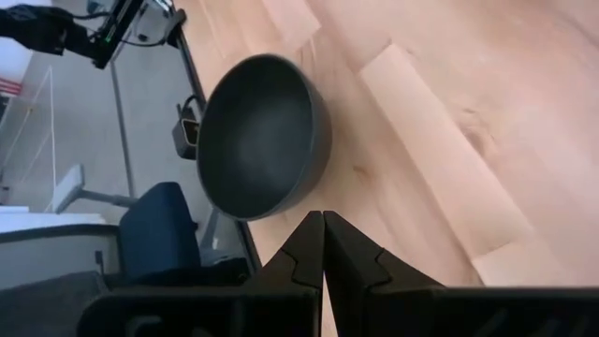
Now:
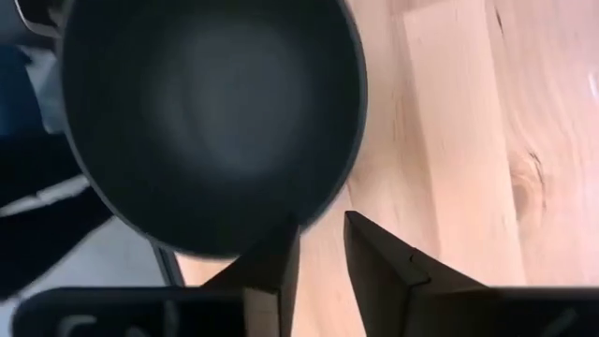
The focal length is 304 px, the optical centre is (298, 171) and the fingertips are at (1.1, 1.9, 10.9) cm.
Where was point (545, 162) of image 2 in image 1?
[480, 110]
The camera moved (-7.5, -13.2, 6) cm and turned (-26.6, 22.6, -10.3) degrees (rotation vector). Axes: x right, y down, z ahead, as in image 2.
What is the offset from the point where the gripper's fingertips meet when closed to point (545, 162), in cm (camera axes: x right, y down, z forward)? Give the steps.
Match in image 1: (480, 110)
Lens distortion: small
Without the rotation = (480, 110) rotated by (26.6, -22.6, 10.3) degrees = (381, -13)
Disparity in y = -13 − 162 = -175 px
Pixels from centre = -13 − 171 = -184 px
Depth = (focal length × move down − pixels from centre × move ahead) ÷ disparity = (304 × (-13.2) − (-184) × 6) ÷ (-175) = (-4012.8 − (-1104)) ÷ (-175) = -2908.8 ÷ (-175) = 16.6 cm
Right of the camera ≈ 13.7 cm
Down from the camera ≈ -0.5 cm
From the fingertips = (right, down, depth) − fingertips = (13.7, -0.5, 16.6) − (1.1, 1.9, 10.9) = (12.6, -2.4, 5.7) cm
Between the fingers? no
